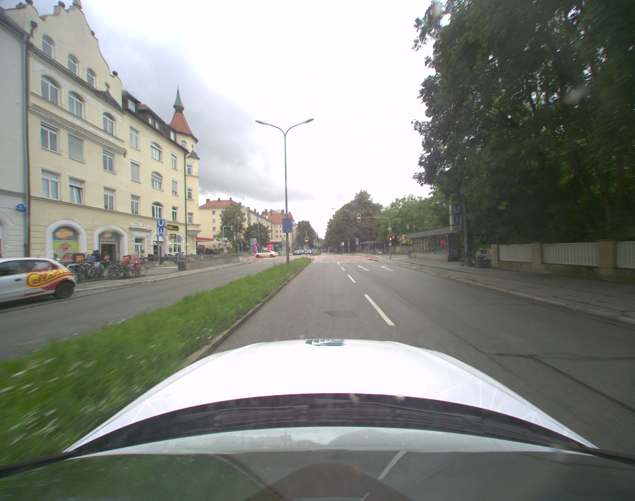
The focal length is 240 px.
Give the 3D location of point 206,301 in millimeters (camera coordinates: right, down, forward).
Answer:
(-2469, 1105, 5079)

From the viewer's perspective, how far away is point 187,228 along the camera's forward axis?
33804mm

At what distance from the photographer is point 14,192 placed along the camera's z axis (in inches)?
597

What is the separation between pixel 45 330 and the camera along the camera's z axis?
4930mm

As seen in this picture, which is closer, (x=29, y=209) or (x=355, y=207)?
(x=29, y=209)

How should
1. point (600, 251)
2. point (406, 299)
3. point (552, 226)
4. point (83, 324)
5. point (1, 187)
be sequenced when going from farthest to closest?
1. point (1, 187)
2. point (552, 226)
3. point (600, 251)
4. point (406, 299)
5. point (83, 324)

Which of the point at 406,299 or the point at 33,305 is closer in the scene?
the point at 406,299

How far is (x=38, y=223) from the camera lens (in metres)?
16.4

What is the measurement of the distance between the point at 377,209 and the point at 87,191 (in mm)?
69394

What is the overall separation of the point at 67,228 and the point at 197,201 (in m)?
17.3

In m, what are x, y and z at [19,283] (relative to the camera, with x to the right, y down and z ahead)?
(-9.65, 1.09, 7.59)

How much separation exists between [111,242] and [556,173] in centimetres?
3285

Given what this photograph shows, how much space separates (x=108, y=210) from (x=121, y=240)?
304 cm

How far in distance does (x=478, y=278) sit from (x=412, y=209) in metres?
40.3

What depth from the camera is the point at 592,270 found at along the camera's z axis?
30.0 ft

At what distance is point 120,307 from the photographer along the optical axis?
6.93m

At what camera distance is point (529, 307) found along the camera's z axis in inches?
241

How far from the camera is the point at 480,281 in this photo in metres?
10.2

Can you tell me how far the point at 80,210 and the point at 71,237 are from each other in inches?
86.9

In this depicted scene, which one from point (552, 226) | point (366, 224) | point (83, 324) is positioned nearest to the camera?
point (83, 324)

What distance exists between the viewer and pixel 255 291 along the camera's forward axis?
22.8 feet

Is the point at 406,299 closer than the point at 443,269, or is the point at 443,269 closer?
the point at 406,299

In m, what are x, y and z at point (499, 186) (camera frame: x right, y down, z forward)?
(6.39, -2.23, 8.57)
